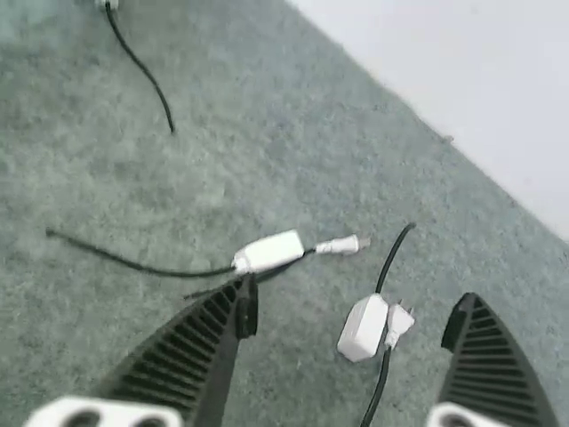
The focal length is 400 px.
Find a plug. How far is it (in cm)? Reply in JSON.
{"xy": [358, 342], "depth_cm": 31.8}
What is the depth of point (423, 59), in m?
0.506
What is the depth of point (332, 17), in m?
0.507
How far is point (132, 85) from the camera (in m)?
0.337
